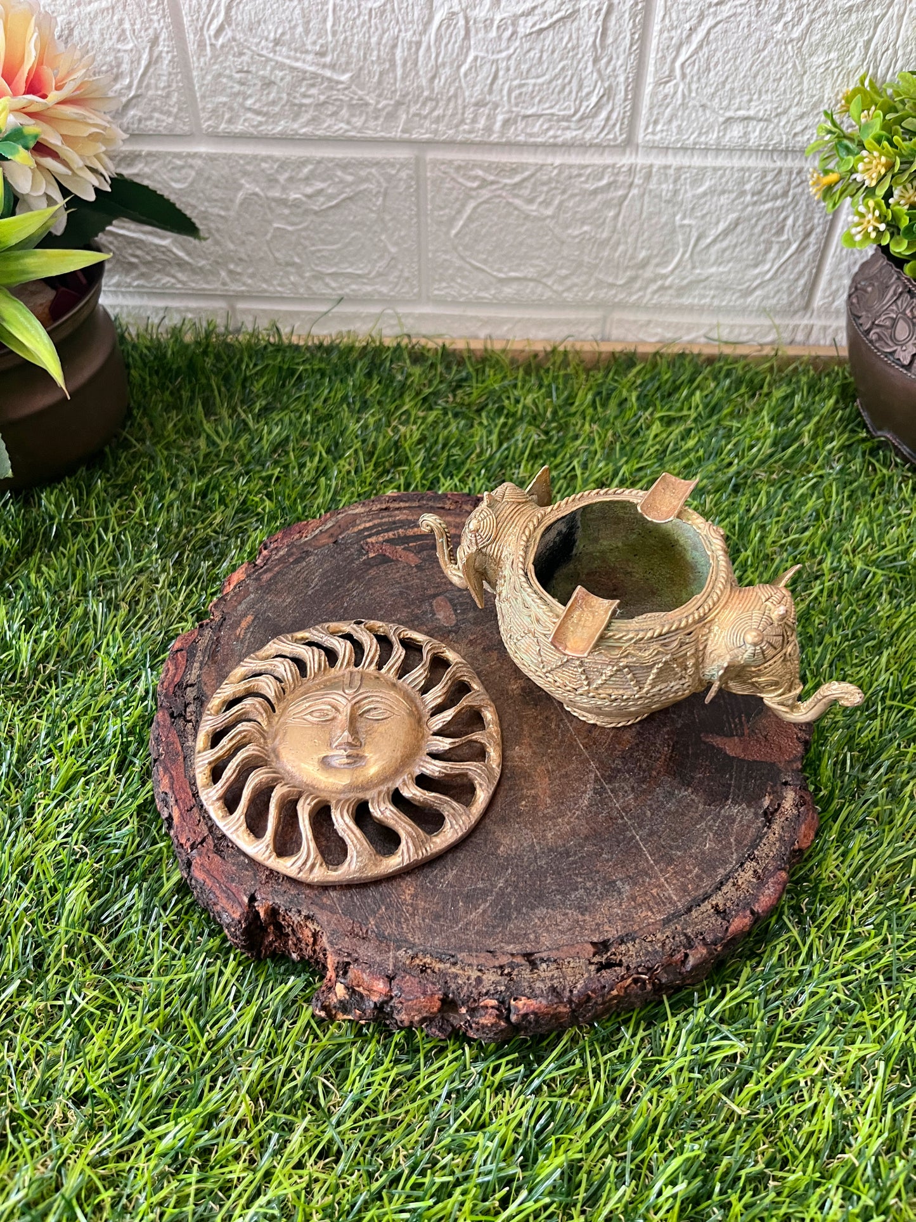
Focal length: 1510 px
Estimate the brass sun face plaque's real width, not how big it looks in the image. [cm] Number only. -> 11.2
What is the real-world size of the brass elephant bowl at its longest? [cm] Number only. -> 16.7
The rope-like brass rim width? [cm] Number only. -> 7.2
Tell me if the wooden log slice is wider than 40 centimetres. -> no
